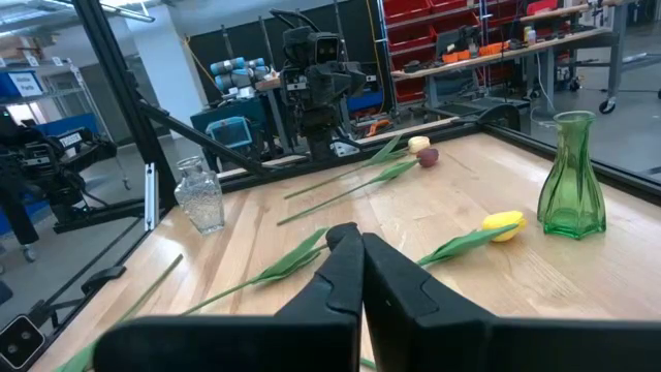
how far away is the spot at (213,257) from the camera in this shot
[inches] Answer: roughly 19.6 inches
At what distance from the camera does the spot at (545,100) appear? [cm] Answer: roughly 342.6 centimetres
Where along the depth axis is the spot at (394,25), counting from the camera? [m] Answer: roughly 4.070 metres
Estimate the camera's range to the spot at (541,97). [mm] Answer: roughly 3602 millimetres
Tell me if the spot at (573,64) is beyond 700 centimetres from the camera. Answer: no
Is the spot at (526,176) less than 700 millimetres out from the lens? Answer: yes
